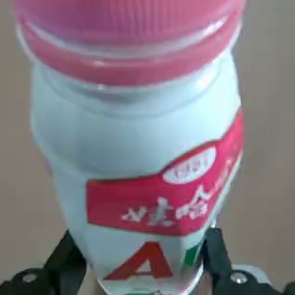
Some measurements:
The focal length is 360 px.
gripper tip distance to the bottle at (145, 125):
3.9 inches
